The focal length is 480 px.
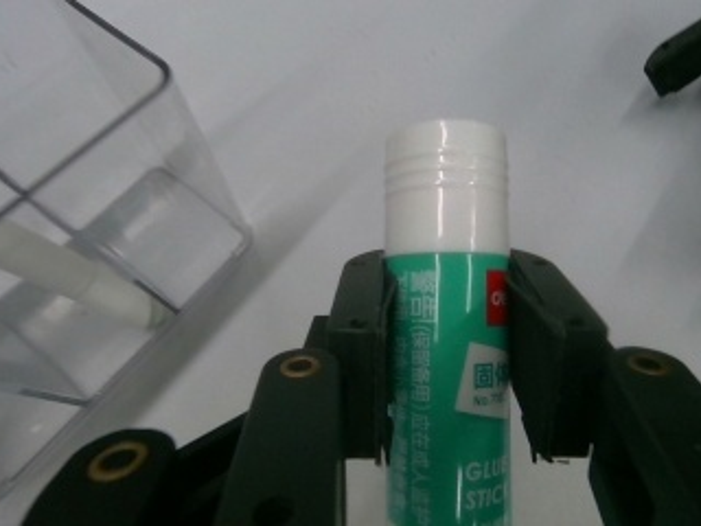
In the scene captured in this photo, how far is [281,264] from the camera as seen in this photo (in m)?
0.192

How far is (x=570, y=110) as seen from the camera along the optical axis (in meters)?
0.215

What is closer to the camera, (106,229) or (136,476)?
(136,476)

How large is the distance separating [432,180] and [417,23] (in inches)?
7.73

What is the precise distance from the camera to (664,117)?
0.211 metres

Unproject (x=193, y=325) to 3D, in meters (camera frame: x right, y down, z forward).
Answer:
(-0.058, 0.023, 0.184)

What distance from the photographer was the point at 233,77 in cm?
23.1

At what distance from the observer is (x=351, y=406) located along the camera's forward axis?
7.2 cm

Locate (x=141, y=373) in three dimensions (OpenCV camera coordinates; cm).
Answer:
(-7.5, 4.0, 17.8)

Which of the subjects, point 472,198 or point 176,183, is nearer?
point 472,198

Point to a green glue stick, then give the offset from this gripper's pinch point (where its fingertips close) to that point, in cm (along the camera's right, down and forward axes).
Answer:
(445, 318), offset (-0.5, 0.1, -3.7)

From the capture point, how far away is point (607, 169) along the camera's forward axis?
202 mm

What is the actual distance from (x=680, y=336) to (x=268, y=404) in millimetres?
176

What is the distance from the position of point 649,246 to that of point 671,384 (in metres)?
0.154

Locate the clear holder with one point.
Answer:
(49, 231)

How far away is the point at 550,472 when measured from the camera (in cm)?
15.6

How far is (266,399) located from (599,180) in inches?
7.49

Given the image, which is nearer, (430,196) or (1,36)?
(430,196)

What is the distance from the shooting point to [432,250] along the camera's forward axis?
0.077m
